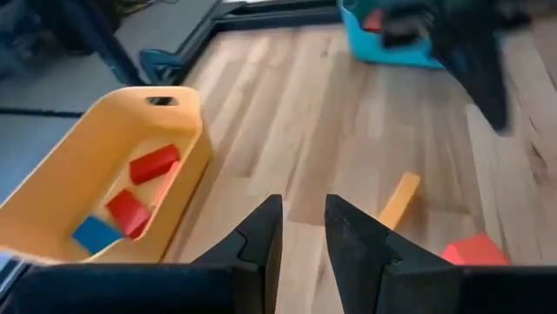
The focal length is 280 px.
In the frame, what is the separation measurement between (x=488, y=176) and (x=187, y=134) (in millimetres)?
337

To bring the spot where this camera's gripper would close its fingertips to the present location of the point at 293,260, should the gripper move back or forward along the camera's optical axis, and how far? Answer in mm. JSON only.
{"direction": "forward", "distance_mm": 142}

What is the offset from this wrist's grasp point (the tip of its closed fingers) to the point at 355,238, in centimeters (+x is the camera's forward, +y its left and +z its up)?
(-3.5, -1.0, -0.2)

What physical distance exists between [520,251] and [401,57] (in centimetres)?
25.5

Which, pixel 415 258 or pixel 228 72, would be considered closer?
pixel 415 258

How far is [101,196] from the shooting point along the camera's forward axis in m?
0.337

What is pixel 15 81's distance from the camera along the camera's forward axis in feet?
8.851

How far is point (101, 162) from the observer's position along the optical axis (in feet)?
1.121

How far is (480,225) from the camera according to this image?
236 mm

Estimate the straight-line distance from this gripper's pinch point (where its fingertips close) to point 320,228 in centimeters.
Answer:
16.4

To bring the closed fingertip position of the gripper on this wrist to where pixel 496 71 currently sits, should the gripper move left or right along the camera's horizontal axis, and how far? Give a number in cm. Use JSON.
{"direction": "right", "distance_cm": 11.9}

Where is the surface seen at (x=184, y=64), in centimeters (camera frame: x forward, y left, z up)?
(47.7, 16.3, 16.0)

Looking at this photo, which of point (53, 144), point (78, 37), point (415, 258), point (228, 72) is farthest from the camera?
point (78, 37)

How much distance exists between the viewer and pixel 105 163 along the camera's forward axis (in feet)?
1.137

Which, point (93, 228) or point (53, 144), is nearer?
point (93, 228)

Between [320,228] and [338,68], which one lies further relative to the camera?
[338,68]

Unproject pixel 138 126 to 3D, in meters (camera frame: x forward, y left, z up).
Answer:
(0.373, 0.188, 0.043)

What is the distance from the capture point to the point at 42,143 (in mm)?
1958

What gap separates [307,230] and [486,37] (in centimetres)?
19.8

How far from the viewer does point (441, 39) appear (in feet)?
0.614

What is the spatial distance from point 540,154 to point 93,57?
3300mm

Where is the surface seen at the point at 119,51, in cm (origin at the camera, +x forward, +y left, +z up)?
(164.1, 94.2, 63.5)

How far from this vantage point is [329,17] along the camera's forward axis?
0.487 metres

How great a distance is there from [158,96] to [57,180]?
13.9 cm

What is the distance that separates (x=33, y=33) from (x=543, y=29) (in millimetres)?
3935

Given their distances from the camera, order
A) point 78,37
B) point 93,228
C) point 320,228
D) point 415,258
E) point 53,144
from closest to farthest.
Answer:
point 415,258 → point 320,228 → point 93,228 → point 53,144 → point 78,37

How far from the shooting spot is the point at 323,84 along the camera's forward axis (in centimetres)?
39.5
